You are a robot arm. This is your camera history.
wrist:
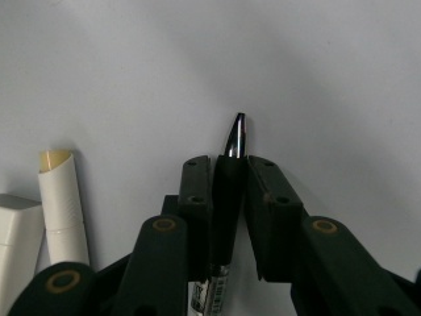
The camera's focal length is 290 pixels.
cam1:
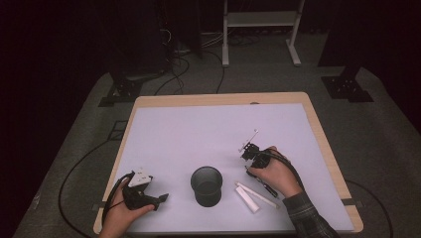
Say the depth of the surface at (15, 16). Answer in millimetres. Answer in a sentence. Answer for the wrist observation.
It's roughly 106 mm from the lens.
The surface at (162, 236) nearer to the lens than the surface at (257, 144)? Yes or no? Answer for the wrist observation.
Yes
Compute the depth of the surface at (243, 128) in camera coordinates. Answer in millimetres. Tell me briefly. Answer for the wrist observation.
Somewhere near 105 mm.
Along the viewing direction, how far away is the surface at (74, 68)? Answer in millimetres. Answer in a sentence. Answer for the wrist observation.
The depth is 107 mm.
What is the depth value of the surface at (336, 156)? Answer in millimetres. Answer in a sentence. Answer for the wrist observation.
It's about 111 mm away.
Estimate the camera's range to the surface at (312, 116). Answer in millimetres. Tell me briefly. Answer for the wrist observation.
Estimated at 110 mm.
